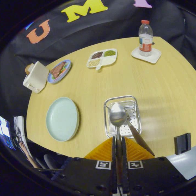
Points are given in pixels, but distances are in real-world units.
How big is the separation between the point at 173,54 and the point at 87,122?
588mm

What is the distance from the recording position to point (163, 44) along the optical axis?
0.348m

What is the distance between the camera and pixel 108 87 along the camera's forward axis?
33.6 cm

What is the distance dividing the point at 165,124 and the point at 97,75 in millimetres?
354

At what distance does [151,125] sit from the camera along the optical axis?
21.3 cm

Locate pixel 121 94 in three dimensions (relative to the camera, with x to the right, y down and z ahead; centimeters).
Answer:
(8.3, -1.4, 30.0)

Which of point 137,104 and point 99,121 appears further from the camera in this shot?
point 99,121

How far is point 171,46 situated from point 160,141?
2.118ft

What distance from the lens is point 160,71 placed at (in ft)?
0.916

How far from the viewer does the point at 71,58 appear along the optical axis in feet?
1.979

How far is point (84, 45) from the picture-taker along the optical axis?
684mm

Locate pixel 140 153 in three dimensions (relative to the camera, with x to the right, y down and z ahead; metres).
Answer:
(0.046, 0.077, 0.076)

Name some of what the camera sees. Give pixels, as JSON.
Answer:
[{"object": "wire cutlery holder", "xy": [133, 117]}]

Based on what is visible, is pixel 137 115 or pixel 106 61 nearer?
pixel 137 115

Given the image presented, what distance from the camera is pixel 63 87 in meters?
0.458

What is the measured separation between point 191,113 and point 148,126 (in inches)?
6.84

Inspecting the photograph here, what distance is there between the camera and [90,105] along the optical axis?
332mm
